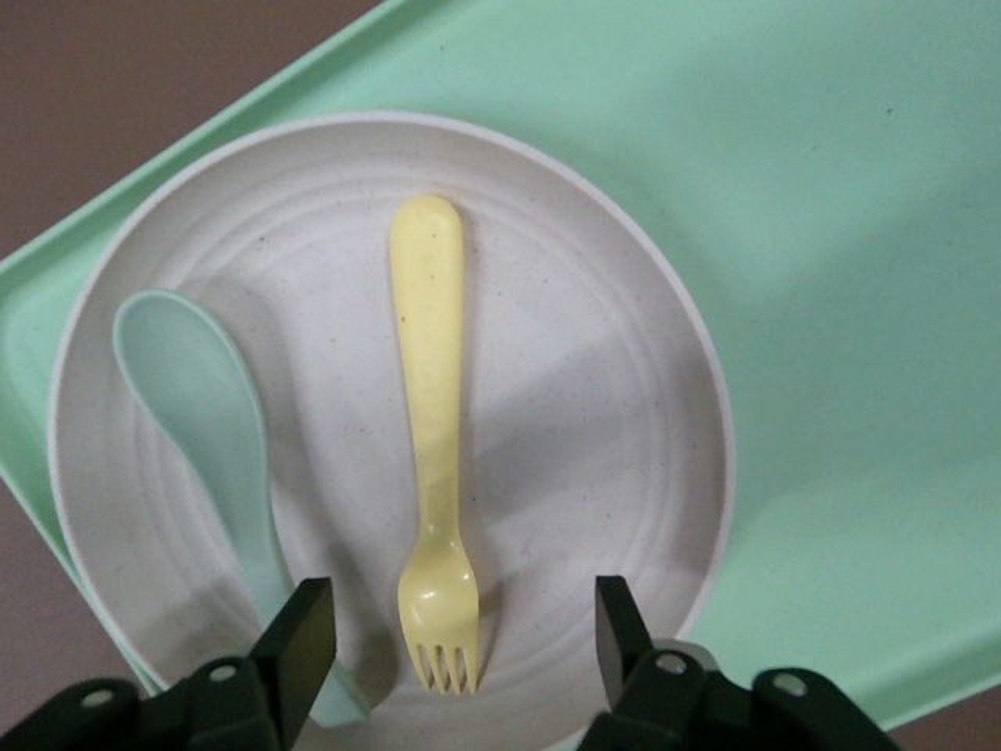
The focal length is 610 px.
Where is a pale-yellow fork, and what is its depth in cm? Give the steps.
Position in the image: (429, 391)
Endpoints: (429, 194), (440, 692)
Span in pixels = √((440 − 429)² + (692 − 194)²) = 498 px
Actual span ≈ 15.7 cm
Depth = focal length × actual span ÷ span in pixels = 610 × 15.7 ÷ 498 = 19.2 cm
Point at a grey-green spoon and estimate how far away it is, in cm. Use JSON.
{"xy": [196, 407], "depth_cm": 18.3}
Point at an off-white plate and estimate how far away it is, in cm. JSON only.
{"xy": [595, 391], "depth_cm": 18.6}
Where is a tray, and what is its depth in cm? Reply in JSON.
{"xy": [828, 235], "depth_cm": 17.9}
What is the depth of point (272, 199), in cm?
17.6
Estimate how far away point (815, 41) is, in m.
0.172
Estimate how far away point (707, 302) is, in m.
0.185
